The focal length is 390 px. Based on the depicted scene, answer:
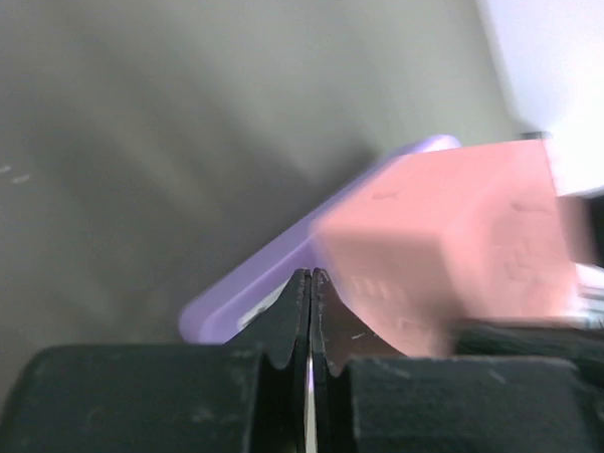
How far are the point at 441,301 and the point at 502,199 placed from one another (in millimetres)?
35

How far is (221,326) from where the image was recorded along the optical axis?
0.141 meters

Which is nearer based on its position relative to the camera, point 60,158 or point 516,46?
point 60,158

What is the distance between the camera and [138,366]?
0.033 meters

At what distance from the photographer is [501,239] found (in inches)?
4.40

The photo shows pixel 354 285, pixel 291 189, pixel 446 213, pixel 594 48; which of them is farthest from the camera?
pixel 594 48

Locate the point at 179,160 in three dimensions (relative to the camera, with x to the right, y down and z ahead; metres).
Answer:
(-0.047, -0.025, 0.151)

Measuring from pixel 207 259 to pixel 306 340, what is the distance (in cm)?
8.8

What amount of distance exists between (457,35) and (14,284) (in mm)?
311

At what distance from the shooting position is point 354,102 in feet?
0.709

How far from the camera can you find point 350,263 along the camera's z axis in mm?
132

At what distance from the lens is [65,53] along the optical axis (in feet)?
0.406

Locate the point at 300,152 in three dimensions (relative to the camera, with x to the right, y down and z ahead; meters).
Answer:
(0.000, -0.036, 0.192)

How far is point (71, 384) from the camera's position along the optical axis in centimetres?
3.2

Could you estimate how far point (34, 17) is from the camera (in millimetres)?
118

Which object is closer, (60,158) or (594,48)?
(60,158)

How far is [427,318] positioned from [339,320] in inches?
1.47

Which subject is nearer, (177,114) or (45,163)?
(45,163)

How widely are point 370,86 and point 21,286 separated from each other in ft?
0.626

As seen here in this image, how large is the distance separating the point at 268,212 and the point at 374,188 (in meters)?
0.056

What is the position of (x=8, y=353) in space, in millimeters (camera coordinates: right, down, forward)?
(-88, 38, 118)

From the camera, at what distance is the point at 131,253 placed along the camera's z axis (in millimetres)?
140

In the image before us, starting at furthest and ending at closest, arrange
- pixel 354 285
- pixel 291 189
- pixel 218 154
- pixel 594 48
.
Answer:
pixel 594 48
pixel 291 189
pixel 218 154
pixel 354 285
